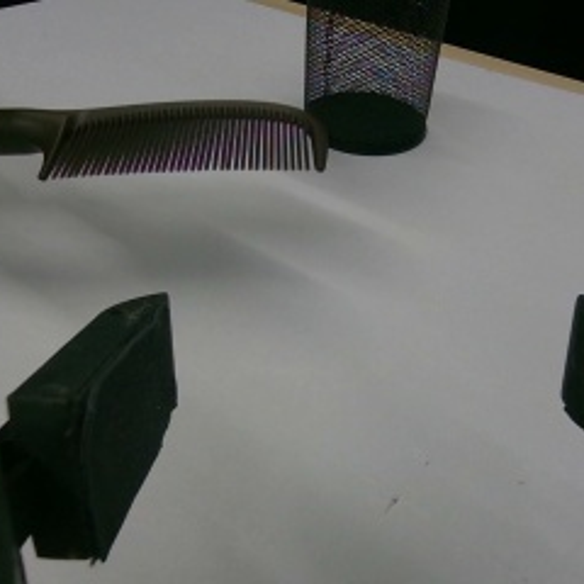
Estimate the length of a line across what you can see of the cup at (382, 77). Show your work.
Real size ≈ 7.6 cm
Edges: (305, 77), (434, 77)
Apparent size = 434 − 305 = 129 px
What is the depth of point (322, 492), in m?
0.168
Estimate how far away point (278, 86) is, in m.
0.396
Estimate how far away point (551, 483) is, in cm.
17.5
